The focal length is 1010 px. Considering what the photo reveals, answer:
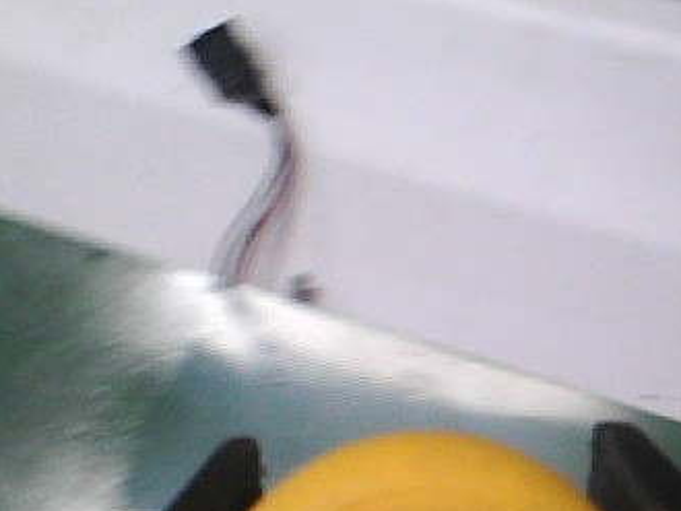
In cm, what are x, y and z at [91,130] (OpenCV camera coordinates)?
(-9.1, -4.6, 38.1)

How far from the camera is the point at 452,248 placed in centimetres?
33.9

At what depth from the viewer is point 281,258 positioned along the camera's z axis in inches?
13.70

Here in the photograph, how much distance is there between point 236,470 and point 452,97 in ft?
0.906

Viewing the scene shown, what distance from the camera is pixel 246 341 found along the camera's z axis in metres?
0.264

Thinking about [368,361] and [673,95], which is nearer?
[368,361]

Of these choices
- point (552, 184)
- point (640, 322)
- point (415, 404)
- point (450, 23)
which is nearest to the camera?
point (415, 404)

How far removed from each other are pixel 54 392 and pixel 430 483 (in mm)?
199

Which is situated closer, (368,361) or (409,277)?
(368,361)

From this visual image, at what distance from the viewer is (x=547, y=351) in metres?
0.319

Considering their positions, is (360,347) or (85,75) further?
(85,75)

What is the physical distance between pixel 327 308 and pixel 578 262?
8.5 centimetres

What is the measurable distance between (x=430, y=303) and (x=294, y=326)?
0.267ft

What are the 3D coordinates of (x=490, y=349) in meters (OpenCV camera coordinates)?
(0.048, 0.030, 0.323)

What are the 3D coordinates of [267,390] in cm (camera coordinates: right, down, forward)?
(-1.8, 3.4, 25.8)

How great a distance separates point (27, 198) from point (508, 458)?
0.311m

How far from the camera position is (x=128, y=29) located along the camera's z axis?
15.67 inches

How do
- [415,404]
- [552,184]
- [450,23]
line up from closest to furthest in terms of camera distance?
1. [415,404]
2. [552,184]
3. [450,23]

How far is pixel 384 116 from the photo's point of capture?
1.196ft

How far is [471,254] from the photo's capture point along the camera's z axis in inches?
13.29

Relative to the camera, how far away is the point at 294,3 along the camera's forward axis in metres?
0.391

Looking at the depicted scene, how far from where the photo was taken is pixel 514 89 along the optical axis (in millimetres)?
360
